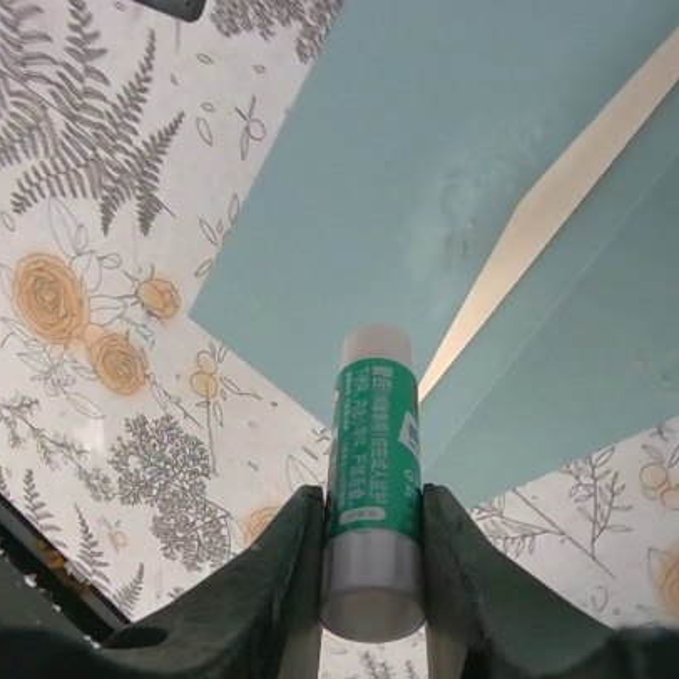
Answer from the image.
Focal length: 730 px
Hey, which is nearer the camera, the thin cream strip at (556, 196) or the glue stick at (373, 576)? glue stick
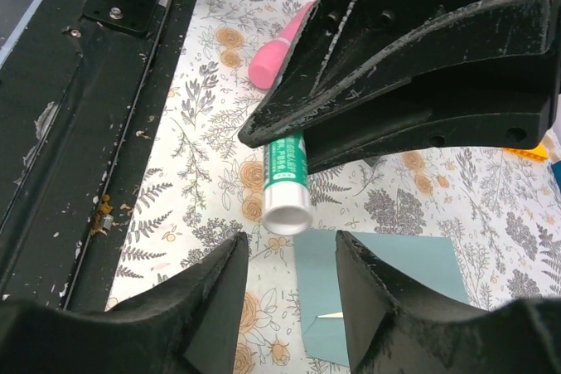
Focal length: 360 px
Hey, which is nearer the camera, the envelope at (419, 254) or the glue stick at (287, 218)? glue stick
